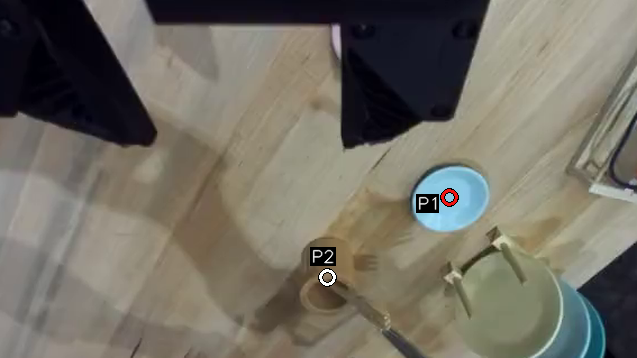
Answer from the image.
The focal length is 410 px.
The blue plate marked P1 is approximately 8.1 centimeters in width.
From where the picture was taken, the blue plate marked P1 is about 42.9 centimeters away.
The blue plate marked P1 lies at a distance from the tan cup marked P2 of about 15.1 centimeters.
